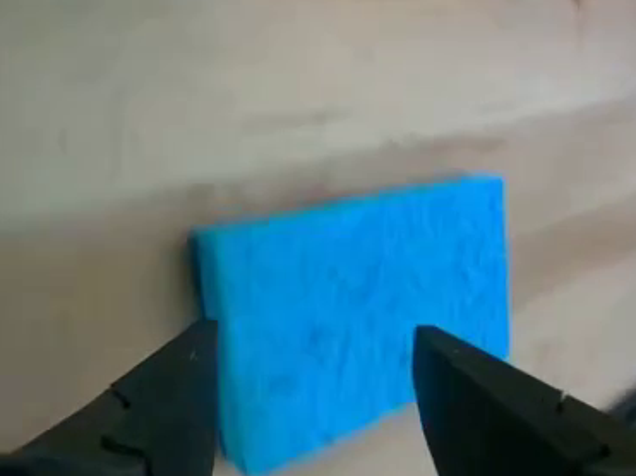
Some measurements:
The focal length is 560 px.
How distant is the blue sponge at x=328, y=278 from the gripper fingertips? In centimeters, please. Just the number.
5.3

